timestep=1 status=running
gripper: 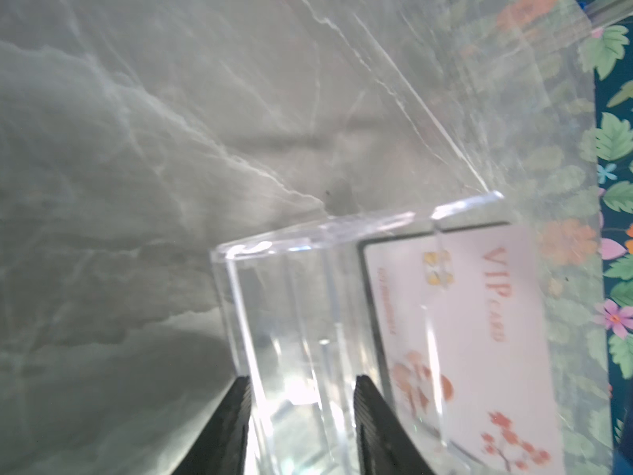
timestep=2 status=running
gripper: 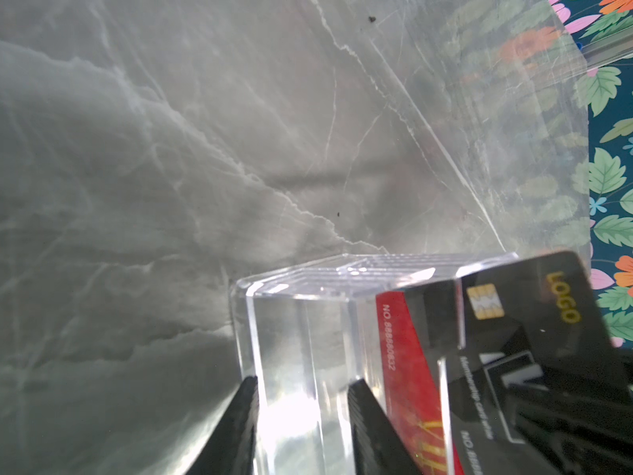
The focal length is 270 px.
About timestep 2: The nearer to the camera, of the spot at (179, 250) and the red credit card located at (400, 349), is the spot at (179, 250).
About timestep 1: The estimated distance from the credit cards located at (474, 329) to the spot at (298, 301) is 70 mm.
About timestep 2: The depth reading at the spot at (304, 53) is 123 mm.
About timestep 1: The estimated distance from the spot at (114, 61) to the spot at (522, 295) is 152 mm.
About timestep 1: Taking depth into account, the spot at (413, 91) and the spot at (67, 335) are 220 mm apart.
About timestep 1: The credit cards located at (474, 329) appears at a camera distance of 92 mm.
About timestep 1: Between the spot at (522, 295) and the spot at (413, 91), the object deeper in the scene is the spot at (413, 91).
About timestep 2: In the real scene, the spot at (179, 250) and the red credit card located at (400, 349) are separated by 95 mm, point to point.
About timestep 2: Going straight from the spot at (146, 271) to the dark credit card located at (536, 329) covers 124 mm.
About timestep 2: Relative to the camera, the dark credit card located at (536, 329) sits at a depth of 84 mm.
